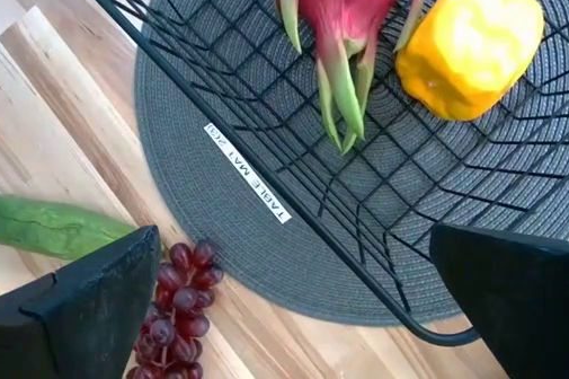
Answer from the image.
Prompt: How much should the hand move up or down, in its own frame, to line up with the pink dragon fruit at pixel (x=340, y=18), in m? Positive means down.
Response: -0.069

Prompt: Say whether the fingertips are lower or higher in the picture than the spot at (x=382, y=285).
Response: higher

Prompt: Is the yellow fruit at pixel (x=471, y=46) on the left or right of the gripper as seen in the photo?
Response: right

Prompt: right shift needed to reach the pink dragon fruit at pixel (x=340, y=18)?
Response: yes

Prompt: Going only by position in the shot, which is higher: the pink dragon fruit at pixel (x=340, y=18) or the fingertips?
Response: the pink dragon fruit at pixel (x=340, y=18)

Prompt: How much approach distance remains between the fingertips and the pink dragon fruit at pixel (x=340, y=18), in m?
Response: 0.153

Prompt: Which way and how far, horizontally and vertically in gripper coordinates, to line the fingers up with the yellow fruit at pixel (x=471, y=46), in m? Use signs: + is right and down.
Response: (0.111, -0.053)

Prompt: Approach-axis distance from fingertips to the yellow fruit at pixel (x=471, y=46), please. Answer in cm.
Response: 13.0

